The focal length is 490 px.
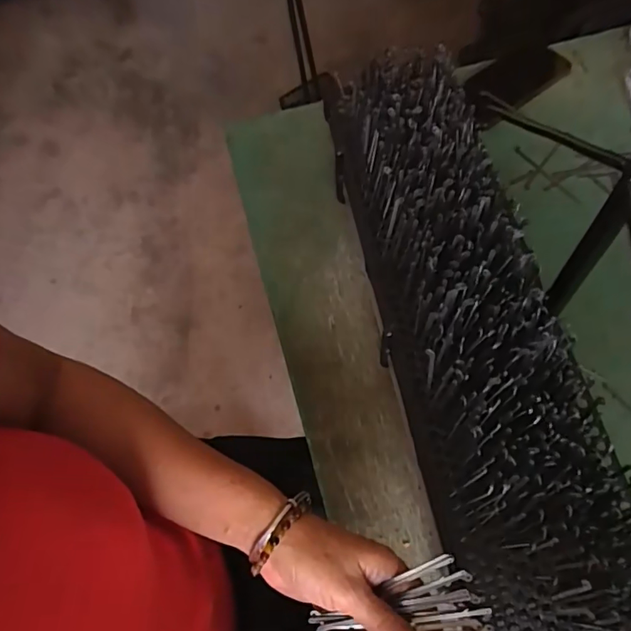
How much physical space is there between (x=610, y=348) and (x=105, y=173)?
1.475 meters

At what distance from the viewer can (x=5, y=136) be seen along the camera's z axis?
1603mm

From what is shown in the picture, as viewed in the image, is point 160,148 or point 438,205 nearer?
point 438,205

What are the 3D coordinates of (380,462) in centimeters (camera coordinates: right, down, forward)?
(6.3, 14.2, 45.1)

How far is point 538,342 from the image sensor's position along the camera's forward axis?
361 mm

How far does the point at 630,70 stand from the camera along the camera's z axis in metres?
0.657

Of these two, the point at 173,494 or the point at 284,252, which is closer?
the point at 173,494

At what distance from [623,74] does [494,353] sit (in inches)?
21.81

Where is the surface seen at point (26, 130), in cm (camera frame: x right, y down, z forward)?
(-87.1, -54.6, 161.9)

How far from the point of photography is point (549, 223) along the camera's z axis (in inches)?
22.71

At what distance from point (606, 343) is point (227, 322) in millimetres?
920

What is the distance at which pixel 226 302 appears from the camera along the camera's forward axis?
4.216 feet

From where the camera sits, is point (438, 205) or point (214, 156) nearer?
point (438, 205)

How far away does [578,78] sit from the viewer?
2.194 feet

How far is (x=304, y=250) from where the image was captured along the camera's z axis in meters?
0.576

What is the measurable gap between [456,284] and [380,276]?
9.5 cm

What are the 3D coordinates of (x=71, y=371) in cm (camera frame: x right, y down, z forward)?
(-18.2, 4.5, 37.7)

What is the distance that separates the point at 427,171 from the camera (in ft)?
1.464

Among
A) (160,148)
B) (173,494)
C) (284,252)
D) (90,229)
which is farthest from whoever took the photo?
(160,148)

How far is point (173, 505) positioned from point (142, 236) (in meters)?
1.222

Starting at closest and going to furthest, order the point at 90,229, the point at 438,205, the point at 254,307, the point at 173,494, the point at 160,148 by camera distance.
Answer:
the point at 173,494
the point at 438,205
the point at 254,307
the point at 90,229
the point at 160,148

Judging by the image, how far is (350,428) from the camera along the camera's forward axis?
468 mm

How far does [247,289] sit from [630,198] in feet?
3.453
